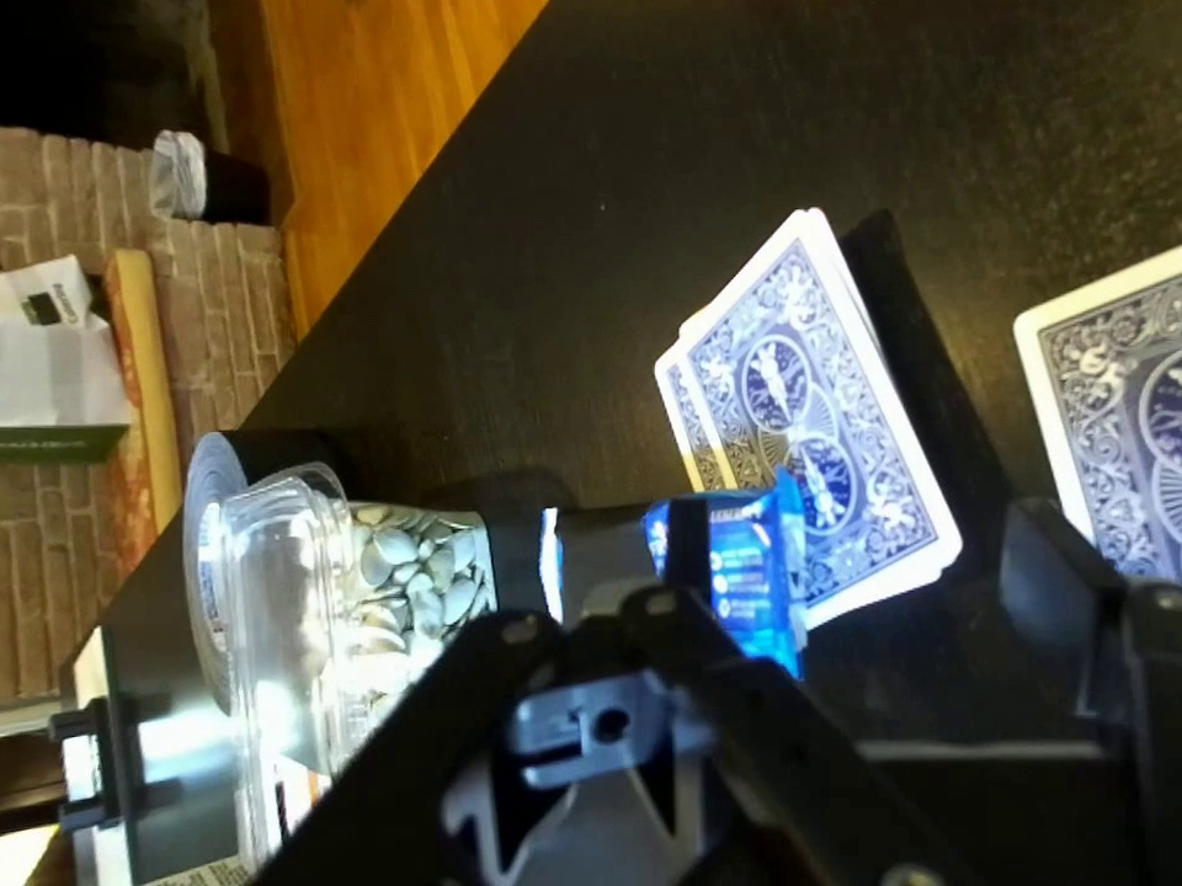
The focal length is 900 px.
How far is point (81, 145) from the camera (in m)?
2.965
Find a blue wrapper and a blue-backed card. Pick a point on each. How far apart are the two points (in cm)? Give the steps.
Blue wrapper: at (755, 514), depth ≈ 22.6 cm
Blue-backed card: at (787, 373), depth ≈ 23.6 cm
Difference in the image plane ≈ 3.7 cm
Depth difference = 23.6 − 22.6 = 1.0 cm
Straight-line distance = √(difference in the image plane² + depth difference²) = √(3.7² + 1.0²) = 3.8 cm
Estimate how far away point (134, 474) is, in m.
2.567
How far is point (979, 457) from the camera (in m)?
0.203
